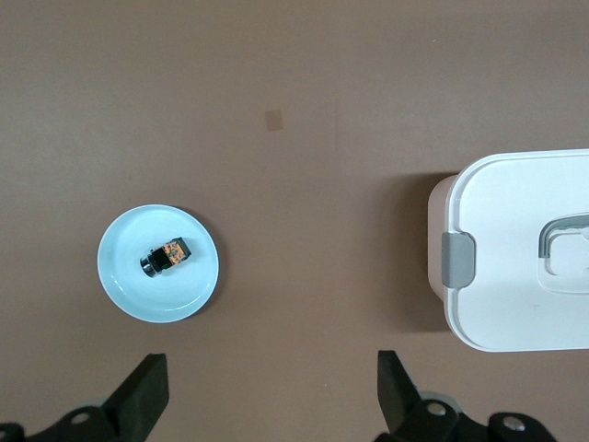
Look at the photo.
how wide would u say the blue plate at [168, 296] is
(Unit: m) 0.187 m
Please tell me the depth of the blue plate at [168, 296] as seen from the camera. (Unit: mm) 567 mm
